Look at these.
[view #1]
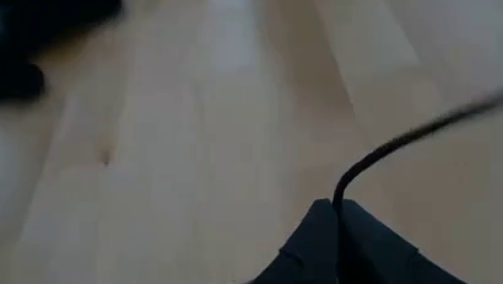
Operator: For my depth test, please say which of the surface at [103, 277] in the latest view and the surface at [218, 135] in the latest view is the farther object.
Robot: The surface at [218, 135] in the latest view.
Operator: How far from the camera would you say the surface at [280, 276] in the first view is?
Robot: 6.4 cm.
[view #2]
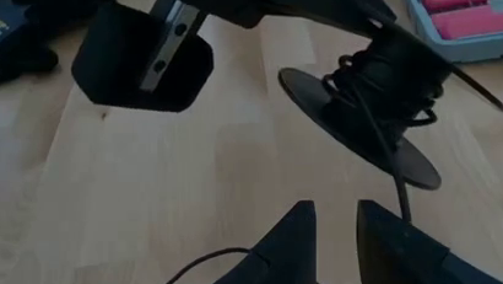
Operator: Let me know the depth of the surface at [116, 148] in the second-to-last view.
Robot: 22.9 cm.
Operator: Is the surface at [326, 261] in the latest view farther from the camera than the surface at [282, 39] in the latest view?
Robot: No.
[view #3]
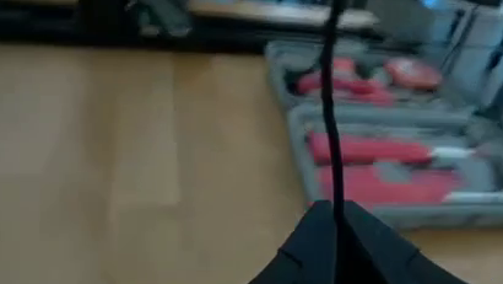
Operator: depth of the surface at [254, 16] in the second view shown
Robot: 18.7 cm.
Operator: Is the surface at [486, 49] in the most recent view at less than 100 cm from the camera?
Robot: No.
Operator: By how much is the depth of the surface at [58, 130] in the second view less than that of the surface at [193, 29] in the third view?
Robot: 12.1 cm.
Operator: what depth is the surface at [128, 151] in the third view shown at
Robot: 30.9 cm.
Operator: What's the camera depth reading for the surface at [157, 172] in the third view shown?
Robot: 29.6 cm.
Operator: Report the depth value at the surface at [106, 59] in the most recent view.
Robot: 41.6 cm.
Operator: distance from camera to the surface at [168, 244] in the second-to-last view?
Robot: 24.4 cm.
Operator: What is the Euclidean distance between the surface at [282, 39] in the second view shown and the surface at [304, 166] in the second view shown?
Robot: 14.5 cm.
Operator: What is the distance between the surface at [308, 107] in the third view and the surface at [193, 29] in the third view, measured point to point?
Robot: 18.9 cm.
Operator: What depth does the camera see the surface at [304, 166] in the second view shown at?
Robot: 26.0 cm.
